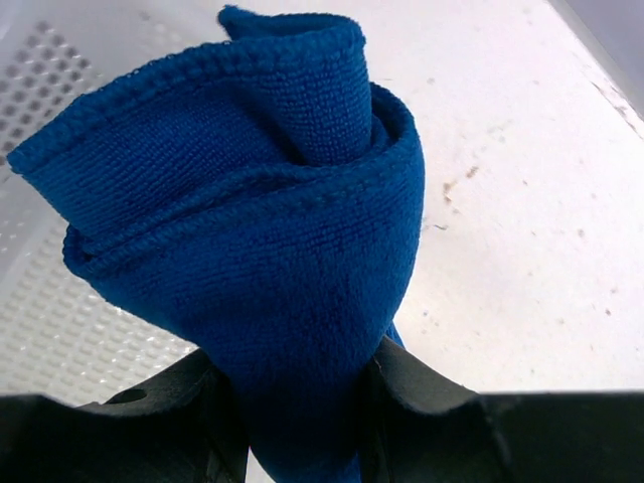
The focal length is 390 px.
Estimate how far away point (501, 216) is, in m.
0.423
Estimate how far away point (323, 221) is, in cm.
7.3
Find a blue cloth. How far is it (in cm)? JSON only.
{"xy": [235, 185], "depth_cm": 7.2}
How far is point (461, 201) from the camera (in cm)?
40.9
